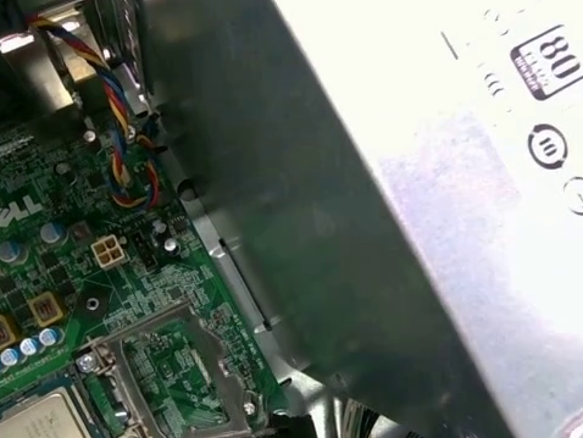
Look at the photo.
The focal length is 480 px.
Does the silver power supply box at (x=421, y=187) lie beyond 3cm of the camera?
(A) Yes (B) No
Answer: A
distance from camera to the surface at (x=383, y=266)?
(A) 2.3cm (B) 4.1cm (C) 7.4cm
Answer: C
how far past the surface at (x=494, y=16) is the surface at (x=101, y=343), depth-wise
(A) 1.4cm (B) 2.8cm (C) 10.7cm (D) 5.5cm
Answer: C
How far off is the silver power supply box at (x=421, y=187) from the surface at (x=138, y=1)?
(A) 11.0cm (B) 6.5cm (C) 18.5cm (D) 3.8cm
Answer: A
how far away is the surface at (x=494, y=16) from the surface at (x=327, y=176)
(A) 0.8cm (B) 2.1cm (C) 1.3cm (D) 3.3cm
Answer: D
The surface at (x=138, y=1): how much farther than the surface at (x=327, y=176)?
(A) 5.9cm (B) 14.0cm (C) 9.1cm (D) 21.7cm
Answer: A
Depth reading at the surface at (x=260, y=259)?
(A) 15.5cm (B) 6.2cm (C) 9.8cm (D) 4.0cm
Answer: A
